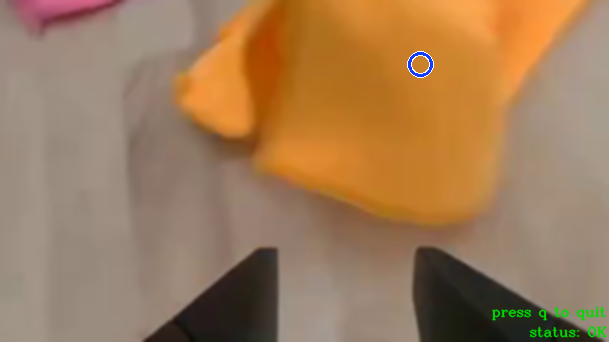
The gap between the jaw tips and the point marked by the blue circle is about 11.0 cm.
